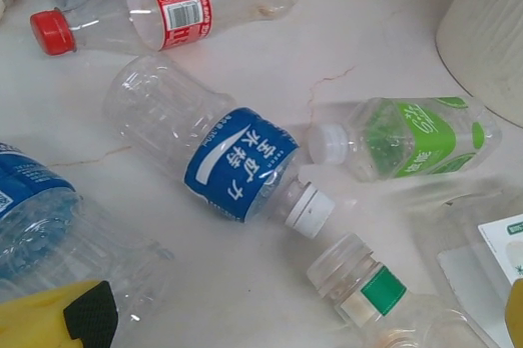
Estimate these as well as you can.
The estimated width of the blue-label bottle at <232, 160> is 6.1 cm.
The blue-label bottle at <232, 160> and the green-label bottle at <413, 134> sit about 14.0 cm from each other.
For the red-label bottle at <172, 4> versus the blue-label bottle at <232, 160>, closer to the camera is the blue-label bottle.
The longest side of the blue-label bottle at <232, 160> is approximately 16.0 cm.
